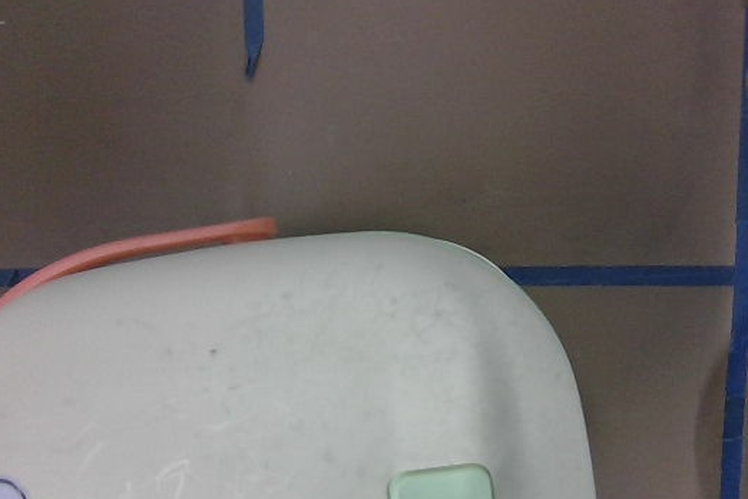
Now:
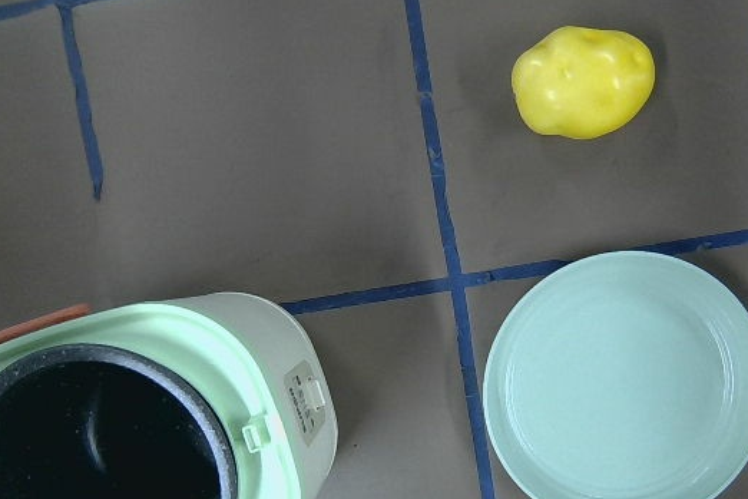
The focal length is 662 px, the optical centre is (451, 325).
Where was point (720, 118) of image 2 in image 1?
out of view
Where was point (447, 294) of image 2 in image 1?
[728, 290]
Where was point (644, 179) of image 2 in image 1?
out of view
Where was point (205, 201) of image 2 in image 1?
[403, 103]
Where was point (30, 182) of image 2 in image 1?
[157, 39]
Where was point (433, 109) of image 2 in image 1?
out of view
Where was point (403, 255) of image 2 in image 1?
[675, 225]
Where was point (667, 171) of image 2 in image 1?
out of view
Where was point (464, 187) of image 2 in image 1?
out of view
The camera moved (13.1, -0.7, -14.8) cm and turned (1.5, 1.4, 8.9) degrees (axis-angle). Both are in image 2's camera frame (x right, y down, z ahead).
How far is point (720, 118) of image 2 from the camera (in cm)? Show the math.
Match in image 1: out of view, so can't triangulate
Depth ≈ 46.7 cm
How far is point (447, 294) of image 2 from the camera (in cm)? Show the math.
Match in image 1: (728, 290)
Lens distortion: small
Without the rotation = (728, 290) rotated by (-1.5, -1.4, -8.9) degrees = (701, 267)
Parallax in x = 701 - 447 = 254 px
Pixels from centre = 701 - 451 = 250 px
Depth = (focal length * move right - pixels from centre * move ahead) / parallax = (662 * 13.1 - 250 * (-14.8)) / 254 = (8672.2 - (-3700)) / 254 = 12372.2 / 254 = 48.7 cm
